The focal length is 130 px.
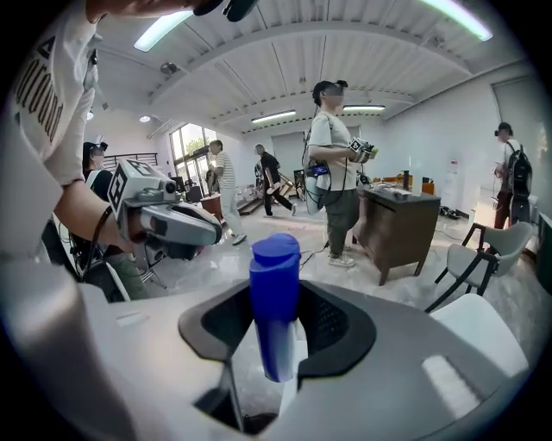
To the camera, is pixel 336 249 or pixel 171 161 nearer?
pixel 336 249

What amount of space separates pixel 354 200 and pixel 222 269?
1674mm

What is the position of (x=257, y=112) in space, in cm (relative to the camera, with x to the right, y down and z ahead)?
(-53.1, -288.5, 292.6)

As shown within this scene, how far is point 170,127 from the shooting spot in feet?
17.827

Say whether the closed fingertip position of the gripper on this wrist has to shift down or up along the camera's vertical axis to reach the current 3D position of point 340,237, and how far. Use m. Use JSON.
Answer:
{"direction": "down", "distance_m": 0.120}

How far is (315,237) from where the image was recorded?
78.11 inches

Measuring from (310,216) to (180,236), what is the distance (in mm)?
2864

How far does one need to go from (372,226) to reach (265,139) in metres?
5.076

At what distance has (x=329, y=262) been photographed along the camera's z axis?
1369 mm

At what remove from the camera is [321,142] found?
31.46 inches

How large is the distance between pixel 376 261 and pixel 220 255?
1994mm

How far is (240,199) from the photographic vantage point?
496.1cm

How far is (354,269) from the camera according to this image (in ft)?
3.912

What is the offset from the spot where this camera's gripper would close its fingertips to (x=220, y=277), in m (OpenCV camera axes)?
(-0.662, 0.646, 1.280)

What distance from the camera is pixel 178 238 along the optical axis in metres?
0.134

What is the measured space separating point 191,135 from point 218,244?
23.168ft

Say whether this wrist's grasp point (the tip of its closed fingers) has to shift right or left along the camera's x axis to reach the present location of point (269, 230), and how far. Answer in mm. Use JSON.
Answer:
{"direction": "left", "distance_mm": 139}

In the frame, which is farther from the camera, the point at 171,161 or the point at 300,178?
the point at 171,161

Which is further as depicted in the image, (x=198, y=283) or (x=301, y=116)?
(x=301, y=116)

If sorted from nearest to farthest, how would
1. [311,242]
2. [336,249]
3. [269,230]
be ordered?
[336,249] < [311,242] < [269,230]

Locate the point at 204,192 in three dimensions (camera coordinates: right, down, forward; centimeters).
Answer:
(-390.0, -141.8, 642.9)

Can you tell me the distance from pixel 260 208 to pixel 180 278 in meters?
3.278

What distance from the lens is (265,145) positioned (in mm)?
4786

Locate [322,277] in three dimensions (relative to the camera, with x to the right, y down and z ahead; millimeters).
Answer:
(448, 589, 1190)

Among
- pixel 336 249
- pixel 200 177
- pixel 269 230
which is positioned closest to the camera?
pixel 336 249

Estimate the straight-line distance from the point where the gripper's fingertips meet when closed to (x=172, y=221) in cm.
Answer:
12.8

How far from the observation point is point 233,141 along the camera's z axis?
16.299 ft
